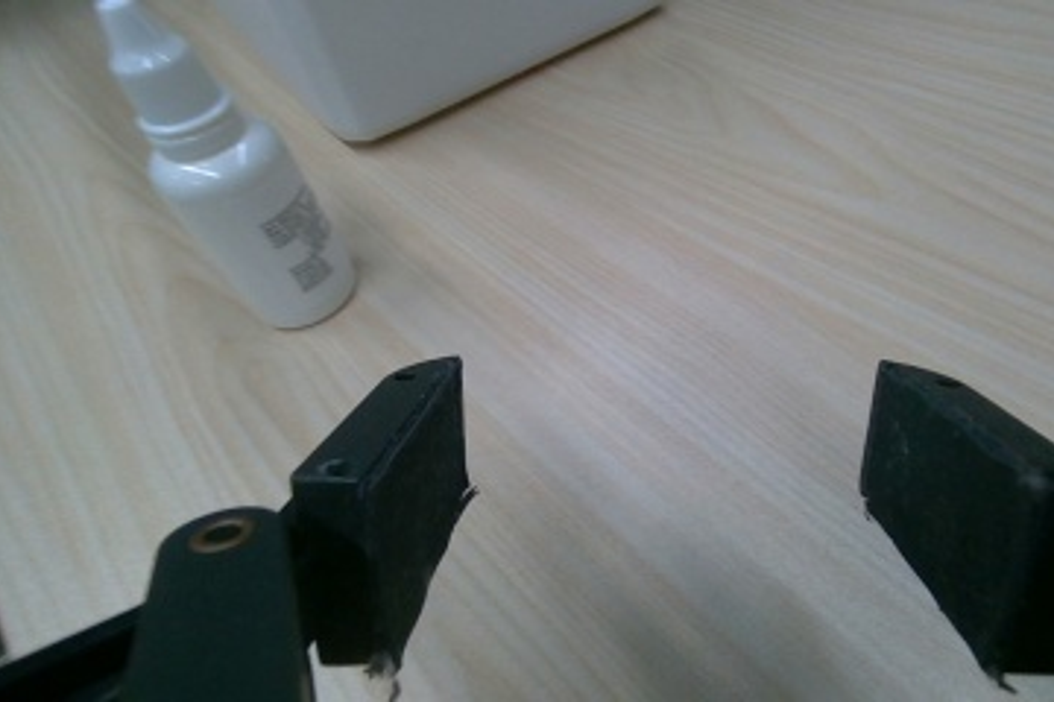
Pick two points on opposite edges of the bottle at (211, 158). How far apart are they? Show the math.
Physical size ≈ 2.9 cm
Edges: (161, 198), (260, 121)
Apparent size = √((260 − 161)² + (198 − 121)²) = 125 px
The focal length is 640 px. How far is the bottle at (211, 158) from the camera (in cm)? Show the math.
Distance = focal length × physical size ÷ apparent size = 640 × 2.9 ÷ 125 = 14.8 cm
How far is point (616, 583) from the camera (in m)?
0.131
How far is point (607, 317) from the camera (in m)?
0.175
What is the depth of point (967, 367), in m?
0.155
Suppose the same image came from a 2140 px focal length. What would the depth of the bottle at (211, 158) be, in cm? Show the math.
Distance = focal length × physical size ÷ apparent size = 2140 × 2.9 ÷ 125 = 49.6 cm
